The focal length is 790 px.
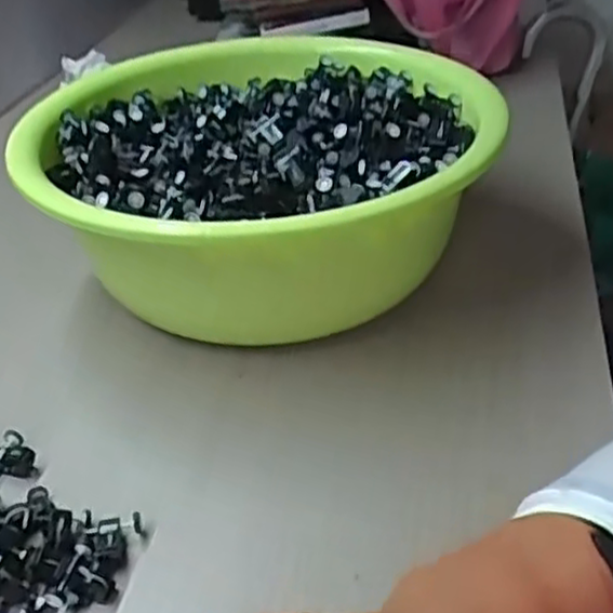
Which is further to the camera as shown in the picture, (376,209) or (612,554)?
(376,209)

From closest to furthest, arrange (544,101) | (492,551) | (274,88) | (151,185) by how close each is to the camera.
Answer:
(492,551)
(151,185)
(274,88)
(544,101)

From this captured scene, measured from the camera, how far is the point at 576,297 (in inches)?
23.68

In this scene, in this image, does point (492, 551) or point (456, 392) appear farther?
point (456, 392)

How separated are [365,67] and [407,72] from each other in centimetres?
4.3

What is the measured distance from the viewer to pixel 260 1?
97.3cm

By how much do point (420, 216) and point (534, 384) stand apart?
18.9 centimetres

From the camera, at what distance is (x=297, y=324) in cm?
49.2

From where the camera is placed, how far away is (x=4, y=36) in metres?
0.93

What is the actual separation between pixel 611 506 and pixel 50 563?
25.0 cm

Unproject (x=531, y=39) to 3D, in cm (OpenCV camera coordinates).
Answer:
(31.8, -37.8, 111.3)

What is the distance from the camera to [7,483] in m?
0.43

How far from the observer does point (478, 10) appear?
104.4 centimetres

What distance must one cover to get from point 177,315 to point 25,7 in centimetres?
58.2

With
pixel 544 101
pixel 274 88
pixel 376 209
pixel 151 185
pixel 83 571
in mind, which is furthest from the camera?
pixel 544 101

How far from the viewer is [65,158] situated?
1.720 ft

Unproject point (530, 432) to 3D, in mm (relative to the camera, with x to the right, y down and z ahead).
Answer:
(157, 89, 550)

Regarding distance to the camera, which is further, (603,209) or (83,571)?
(603,209)

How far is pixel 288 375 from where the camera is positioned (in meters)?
0.50

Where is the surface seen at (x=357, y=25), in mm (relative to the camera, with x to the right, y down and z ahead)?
(65, -362, 1016)

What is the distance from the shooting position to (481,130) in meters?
0.51

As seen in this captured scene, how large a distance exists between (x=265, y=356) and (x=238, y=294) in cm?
6.2

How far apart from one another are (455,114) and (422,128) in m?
0.05
